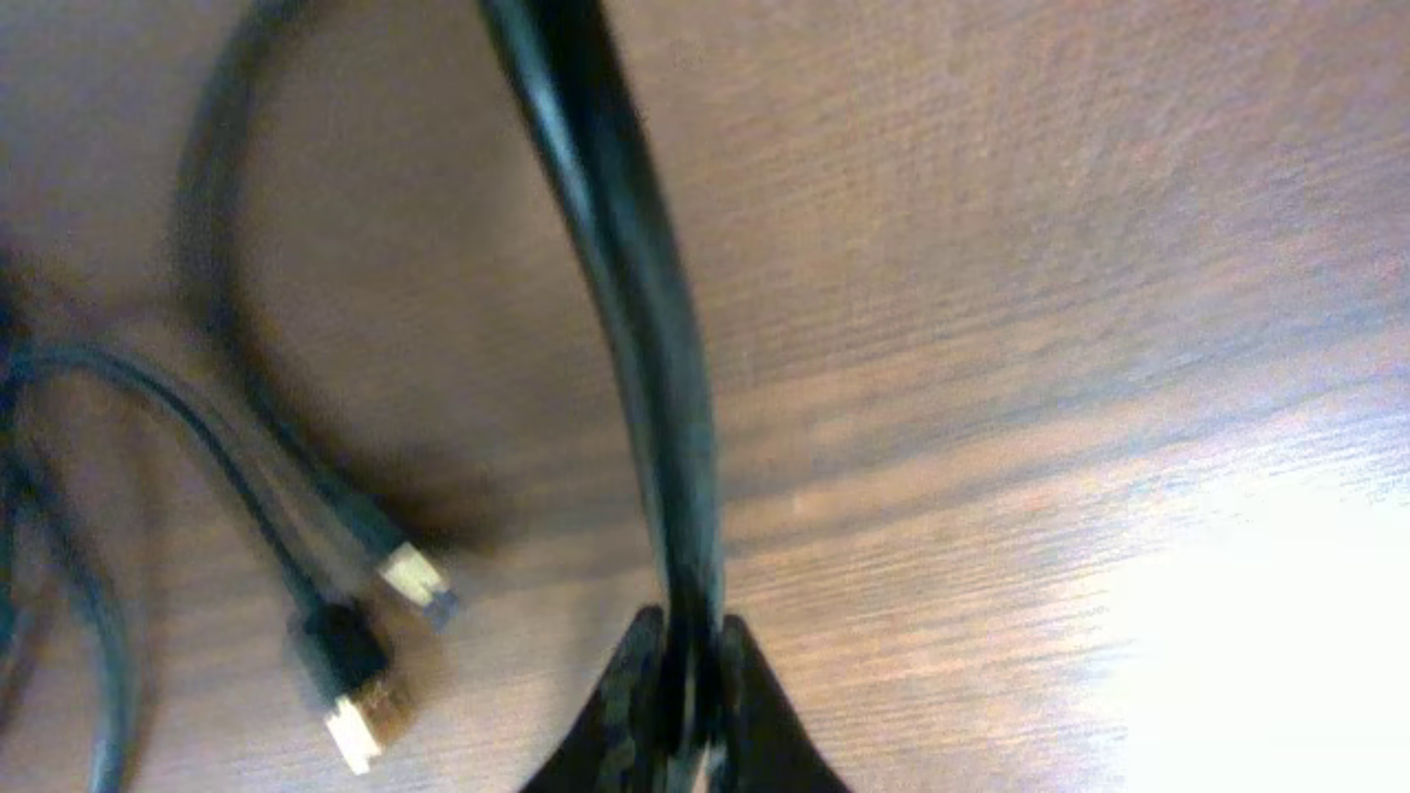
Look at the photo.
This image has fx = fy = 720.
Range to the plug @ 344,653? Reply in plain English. The camera is 0.148 m from the plug @ 344,653.
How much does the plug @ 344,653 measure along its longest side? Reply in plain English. 0.032 m or so.
